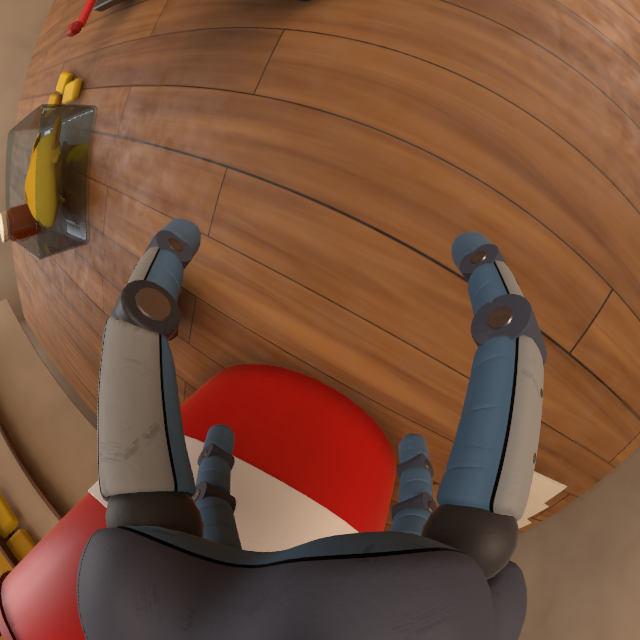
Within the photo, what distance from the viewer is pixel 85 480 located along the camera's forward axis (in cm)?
75.4

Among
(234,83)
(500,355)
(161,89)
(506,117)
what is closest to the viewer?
(500,355)

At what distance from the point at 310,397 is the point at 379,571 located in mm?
308

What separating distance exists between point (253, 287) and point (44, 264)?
31.93 inches

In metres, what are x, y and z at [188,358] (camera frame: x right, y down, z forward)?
(-0.215, 0.063, 0.426)

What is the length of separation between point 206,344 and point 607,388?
1.849 ft

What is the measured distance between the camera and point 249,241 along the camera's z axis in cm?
30.6

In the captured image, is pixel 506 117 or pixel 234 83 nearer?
pixel 506 117

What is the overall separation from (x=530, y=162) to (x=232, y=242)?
1.079 feet

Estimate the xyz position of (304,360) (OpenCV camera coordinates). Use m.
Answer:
(-0.019, 0.050, 0.345)

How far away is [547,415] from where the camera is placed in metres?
0.26

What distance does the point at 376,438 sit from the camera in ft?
1.08

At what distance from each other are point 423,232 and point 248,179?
19.2 cm

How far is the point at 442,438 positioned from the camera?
324 millimetres

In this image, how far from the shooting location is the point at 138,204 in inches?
13.47

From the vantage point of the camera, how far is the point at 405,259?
10.19 inches

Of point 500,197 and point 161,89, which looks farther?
point 161,89

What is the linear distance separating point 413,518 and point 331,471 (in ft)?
0.57

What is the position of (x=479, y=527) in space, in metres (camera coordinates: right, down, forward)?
(0.026, 0.033, 0.032)

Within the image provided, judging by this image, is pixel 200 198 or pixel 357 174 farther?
pixel 200 198

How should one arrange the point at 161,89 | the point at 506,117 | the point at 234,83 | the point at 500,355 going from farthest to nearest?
the point at 161,89, the point at 234,83, the point at 506,117, the point at 500,355

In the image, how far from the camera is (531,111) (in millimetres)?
156

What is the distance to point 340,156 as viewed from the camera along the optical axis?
23.9 centimetres
